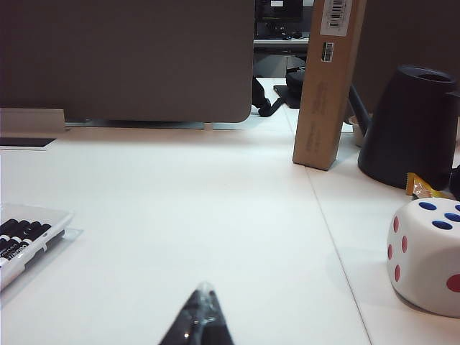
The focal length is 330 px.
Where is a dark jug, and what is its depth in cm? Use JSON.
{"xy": [411, 132], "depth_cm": 50.8}
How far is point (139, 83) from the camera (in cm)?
73.7
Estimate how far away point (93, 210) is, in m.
0.461
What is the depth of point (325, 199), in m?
0.501
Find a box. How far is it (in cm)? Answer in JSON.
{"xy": [338, 18], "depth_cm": 48.1}
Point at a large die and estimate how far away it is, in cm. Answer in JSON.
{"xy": [424, 233], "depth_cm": 28.5}
